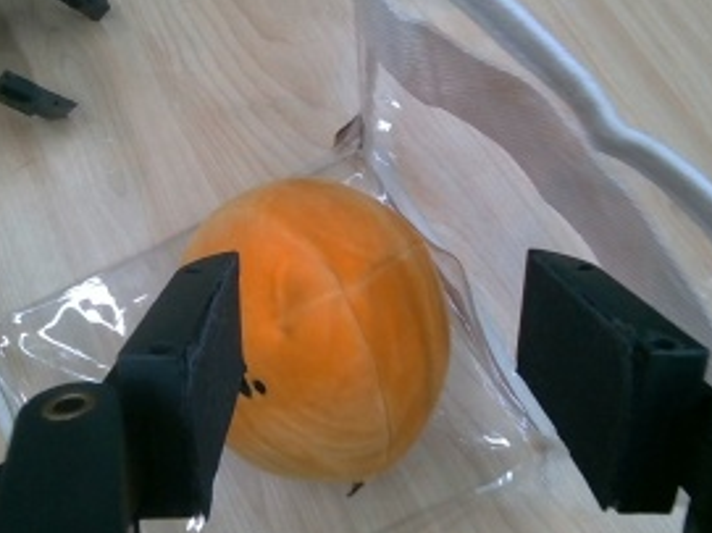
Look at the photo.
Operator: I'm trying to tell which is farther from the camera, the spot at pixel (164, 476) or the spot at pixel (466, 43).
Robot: It's the spot at pixel (466, 43).
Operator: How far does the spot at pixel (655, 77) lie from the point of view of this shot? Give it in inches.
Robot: 14.3 inches, roughly.
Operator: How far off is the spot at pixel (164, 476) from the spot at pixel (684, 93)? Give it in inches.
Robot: Close to 15.6 inches.
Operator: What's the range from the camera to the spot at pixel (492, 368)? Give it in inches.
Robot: 12.3 inches from the camera.
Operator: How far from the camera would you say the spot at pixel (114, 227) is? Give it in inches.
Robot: Roughly 12.5 inches.
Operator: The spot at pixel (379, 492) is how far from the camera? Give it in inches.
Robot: Around 11.5 inches.
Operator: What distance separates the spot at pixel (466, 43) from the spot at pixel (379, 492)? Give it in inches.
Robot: The distance is about 10.7 inches.
